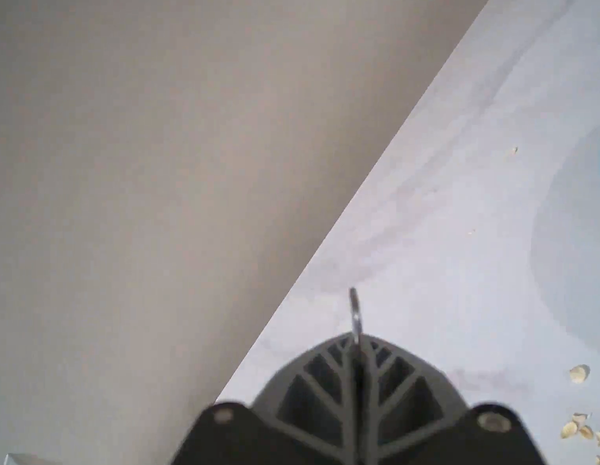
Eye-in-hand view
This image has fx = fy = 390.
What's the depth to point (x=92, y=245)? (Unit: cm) approx. 90.7 centimetres
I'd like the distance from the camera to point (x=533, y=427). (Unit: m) approx. 0.173 metres
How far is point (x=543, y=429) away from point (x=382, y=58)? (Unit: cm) approx. 86.4 centimetres
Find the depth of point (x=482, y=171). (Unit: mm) approx. 367 millimetres
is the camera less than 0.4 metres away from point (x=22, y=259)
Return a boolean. false
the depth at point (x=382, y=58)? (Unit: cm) approx. 86.1 centimetres
